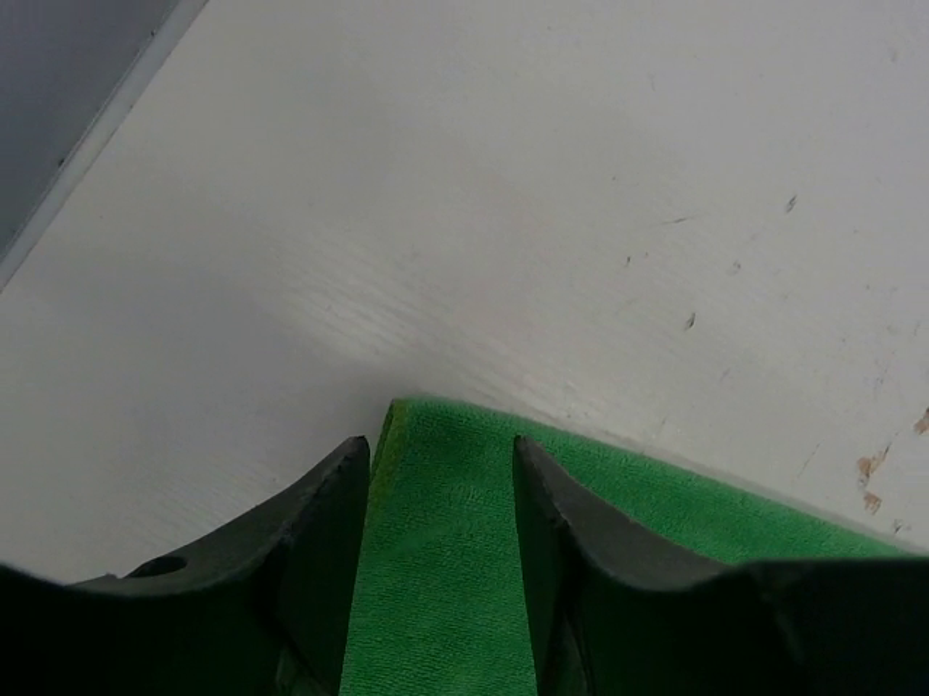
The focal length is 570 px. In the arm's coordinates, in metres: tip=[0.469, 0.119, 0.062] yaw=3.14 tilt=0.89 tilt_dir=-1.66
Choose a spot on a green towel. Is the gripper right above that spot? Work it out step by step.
Green towel: at (440, 627)
Where the gripper would land: (432, 430)
Gap right in the image ≈ 0.003 m
Gap up in the image ≈ -0.067 m
Image right, in the arm's axes = (cos(yaw), sin(yaw)) = (cos(3.14), sin(3.14)) = (-1.000, 0.002)
Image up, in the arm's axes = (-sin(yaw), cos(yaw)) = (-0.002, -1.000)
Move = gap right × image right + gap up × image up = 0.003 × (-1.000, 0.002) + (-0.067) × (-0.002, -1.000) = (-0.003, 0.067) m
Target = tip + move = (0.469, 0.119) + (-0.003, 0.067) = (0.466, 0.186) m
Distance to move = √((-0.003)² + 0.067²) = 0.067 m
Lined up (within 0.02 m)? 0.067 ≥ 0.02, so no
